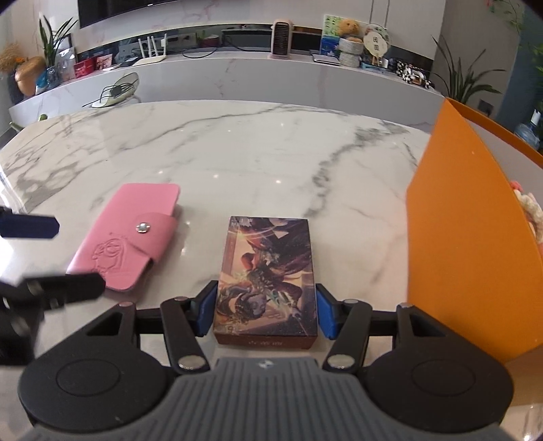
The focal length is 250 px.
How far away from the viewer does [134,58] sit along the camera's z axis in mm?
1202

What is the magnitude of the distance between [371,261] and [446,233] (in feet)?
0.22

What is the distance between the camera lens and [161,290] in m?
0.16

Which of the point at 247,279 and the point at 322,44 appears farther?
the point at 322,44

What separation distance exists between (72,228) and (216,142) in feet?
0.63

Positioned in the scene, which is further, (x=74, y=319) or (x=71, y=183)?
(x=71, y=183)

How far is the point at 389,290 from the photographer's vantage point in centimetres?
17.1

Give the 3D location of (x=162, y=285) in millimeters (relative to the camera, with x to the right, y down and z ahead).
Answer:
(-73, 39, 166)

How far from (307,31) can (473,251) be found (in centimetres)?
161.1

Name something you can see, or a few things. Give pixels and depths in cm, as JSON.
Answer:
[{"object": "marble table", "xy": [238, 159], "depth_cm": 26.9}, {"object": "orange container", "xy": [465, 244], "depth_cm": 10.7}, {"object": "long white counter", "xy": [238, 75], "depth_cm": 118.5}, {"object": "dark illustrated card box", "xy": [266, 278], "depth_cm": 13.3}]

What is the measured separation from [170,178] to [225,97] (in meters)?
1.26

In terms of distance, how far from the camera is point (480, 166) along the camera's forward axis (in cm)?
10.2

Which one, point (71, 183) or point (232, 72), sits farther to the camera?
point (232, 72)

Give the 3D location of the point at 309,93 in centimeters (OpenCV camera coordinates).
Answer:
(23.2, -73.7, 123.4)

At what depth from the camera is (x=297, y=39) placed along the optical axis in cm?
122.3

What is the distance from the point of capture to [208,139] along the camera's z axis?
300mm

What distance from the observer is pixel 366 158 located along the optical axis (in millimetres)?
288

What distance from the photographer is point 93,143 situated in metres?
0.30
